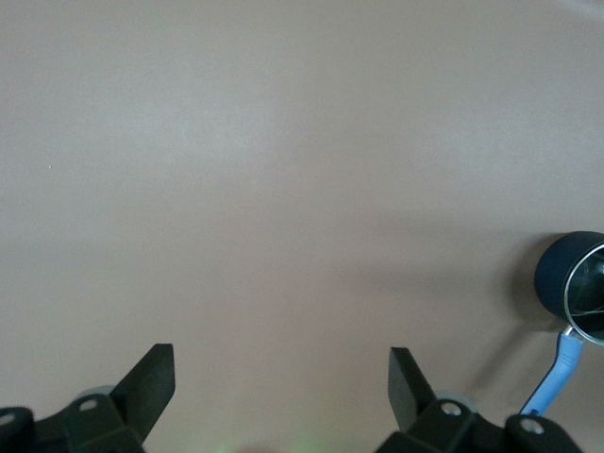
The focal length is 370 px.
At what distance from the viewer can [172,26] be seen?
582 mm

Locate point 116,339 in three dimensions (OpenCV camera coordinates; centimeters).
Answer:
(-34.5, 19.9, 66.4)

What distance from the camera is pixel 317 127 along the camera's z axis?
1.977ft

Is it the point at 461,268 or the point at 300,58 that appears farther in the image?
the point at 461,268

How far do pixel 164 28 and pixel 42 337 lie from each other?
0.586m

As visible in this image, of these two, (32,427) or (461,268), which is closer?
(32,427)

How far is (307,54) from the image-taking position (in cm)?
58.5

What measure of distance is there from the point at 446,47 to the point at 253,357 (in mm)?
619

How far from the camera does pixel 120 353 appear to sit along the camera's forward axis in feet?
2.193

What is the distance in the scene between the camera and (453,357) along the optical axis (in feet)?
2.159

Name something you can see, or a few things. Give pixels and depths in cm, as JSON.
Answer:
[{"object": "pot", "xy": [566, 279], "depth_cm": 54.7}]

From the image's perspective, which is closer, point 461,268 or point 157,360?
point 157,360

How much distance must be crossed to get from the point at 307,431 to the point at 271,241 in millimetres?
371

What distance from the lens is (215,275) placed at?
25.29 inches

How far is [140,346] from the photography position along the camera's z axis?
26.21 inches

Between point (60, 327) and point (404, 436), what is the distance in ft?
2.474

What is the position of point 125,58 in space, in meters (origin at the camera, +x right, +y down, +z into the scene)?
(-0.292, -0.280, 0.591)

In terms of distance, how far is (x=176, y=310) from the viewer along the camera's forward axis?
65.4 centimetres
